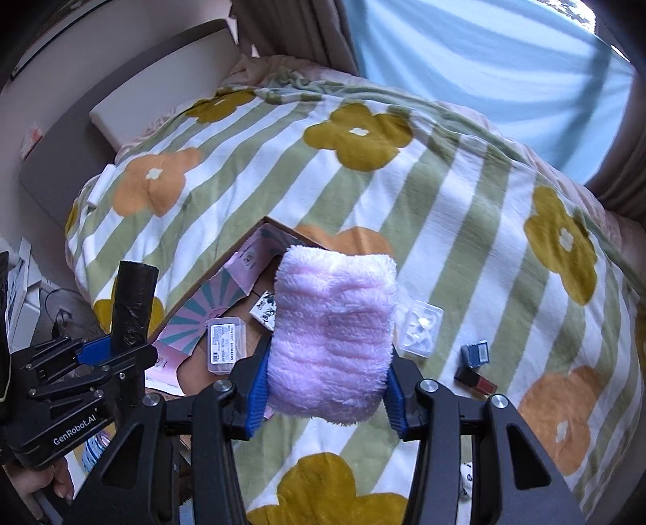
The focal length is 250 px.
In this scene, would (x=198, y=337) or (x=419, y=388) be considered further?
(x=198, y=337)

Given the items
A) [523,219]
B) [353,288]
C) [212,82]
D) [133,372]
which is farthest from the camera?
[212,82]

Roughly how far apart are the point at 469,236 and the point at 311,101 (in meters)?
0.621

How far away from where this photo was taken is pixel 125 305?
136 mm

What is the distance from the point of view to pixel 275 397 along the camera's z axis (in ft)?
0.304

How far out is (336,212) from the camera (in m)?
0.462

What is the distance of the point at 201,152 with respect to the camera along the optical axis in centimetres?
56.3

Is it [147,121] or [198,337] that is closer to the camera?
[198,337]

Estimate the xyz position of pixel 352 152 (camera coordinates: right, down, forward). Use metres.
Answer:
(0.065, -0.272, 0.496)

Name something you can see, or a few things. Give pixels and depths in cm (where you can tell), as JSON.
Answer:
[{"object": "dark red lipstick", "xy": [475, 380], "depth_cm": 31.1}, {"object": "clear plastic case", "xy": [225, 343]}, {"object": "small black-and-white patterned box", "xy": [265, 309], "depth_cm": 37.4}, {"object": "clear blister pack", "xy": [418, 327]}, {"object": "folded pink fluffy cloth", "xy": [333, 335], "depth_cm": 9.4}]

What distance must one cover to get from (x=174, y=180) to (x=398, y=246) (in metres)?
0.534

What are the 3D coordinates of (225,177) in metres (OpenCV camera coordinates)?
(-0.232, -0.233, 0.527)

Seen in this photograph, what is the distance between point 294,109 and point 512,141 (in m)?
0.653

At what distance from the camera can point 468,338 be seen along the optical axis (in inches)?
13.86

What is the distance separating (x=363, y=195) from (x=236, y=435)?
18.42 inches

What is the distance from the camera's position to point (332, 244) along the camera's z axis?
1.455 feet

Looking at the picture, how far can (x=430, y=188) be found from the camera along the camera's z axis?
43.4cm

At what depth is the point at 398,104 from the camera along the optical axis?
0.544 m
